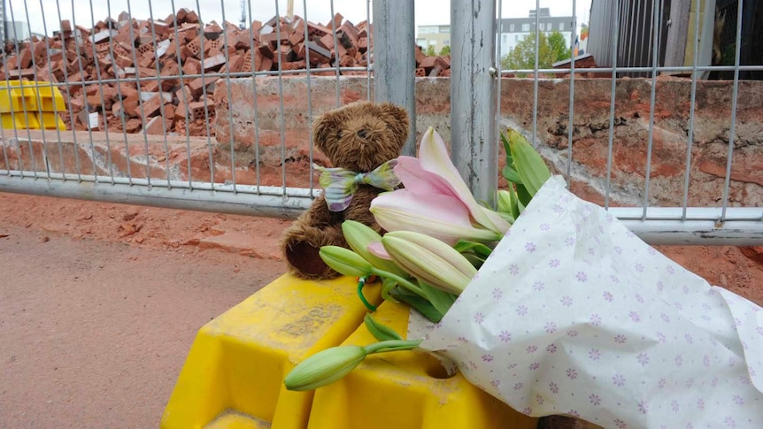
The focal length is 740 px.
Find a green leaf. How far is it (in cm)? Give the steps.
Pixel: (527, 164)
Opposite edges: (511, 128), (537, 191)
Size in the image = √((537 − 511)² + (191 − 128)²) = 68 px
Physical size ≈ 7.0 cm
Depth = focal length × physical size ÷ size in the image = 740 × 7.0 ÷ 68 = 76.2 cm
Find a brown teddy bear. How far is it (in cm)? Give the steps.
Pixel: (346, 181)
Opposite edges: (300, 277), (383, 103)
Size in the image = √((383 − 300)² + (277 − 103)²) = 193 px
Physical size ≈ 24.7 cm
Depth = focal length × physical size ÷ size in the image = 740 × 24.7 ÷ 193 = 94.7 cm
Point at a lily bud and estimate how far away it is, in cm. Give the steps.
Pixel: (429, 260)
Opposite edges: (382, 237), (470, 280)
Size in the image = √((470 − 382)² + (280 − 237)²) = 98 px
Physical size ≈ 9.0 cm
Depth = focal length × physical size ÷ size in the image = 740 × 9.0 ÷ 98 = 68.0 cm
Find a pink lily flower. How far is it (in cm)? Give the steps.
Pixel: (436, 199)
Opposite edges: (394, 171), (500, 238)
Size in the image = √((500 − 394)² + (238 − 171)²) = 125 px
Physical size ≈ 12.8 cm
Depth = focal length × physical size ÷ size in the image = 740 × 12.8 ÷ 125 = 75.8 cm
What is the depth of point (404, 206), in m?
0.733
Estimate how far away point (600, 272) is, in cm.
63.1
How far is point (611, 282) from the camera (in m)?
0.626
